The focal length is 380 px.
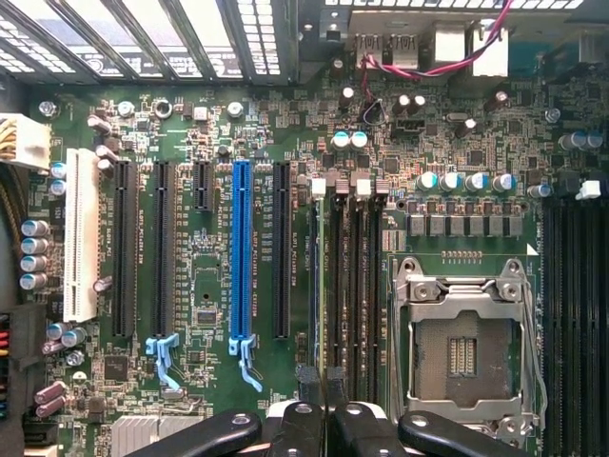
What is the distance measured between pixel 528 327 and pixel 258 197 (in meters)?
0.160

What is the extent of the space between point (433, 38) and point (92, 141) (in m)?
0.183

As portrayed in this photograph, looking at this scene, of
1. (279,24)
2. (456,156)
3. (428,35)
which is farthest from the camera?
(456,156)

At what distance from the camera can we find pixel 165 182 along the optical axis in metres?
0.193

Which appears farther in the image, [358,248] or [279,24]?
[358,248]

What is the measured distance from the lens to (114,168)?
191 millimetres

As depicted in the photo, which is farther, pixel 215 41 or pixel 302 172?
pixel 302 172

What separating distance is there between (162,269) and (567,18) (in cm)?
23.0

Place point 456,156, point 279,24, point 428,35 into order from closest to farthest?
1. point 279,24
2. point 428,35
3. point 456,156

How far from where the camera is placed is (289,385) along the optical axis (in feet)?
0.654

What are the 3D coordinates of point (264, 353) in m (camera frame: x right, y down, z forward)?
(-0.021, 0.064, 0.200)

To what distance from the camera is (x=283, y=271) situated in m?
0.195

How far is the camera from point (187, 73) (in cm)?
19.1

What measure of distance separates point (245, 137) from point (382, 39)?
3.36 inches

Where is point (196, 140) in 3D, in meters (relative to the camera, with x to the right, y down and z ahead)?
(-0.058, -0.050, 0.202)

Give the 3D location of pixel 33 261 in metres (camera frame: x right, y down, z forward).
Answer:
(-0.139, 0.015, 0.191)

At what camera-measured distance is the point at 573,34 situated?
0.598 ft

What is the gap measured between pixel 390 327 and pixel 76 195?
17.5cm

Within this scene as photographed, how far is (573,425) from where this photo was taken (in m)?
0.198

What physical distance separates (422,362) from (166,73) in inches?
7.92

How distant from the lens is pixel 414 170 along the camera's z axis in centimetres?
20.3

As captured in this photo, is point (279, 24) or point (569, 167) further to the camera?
point (569, 167)

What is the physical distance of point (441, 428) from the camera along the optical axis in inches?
3.35
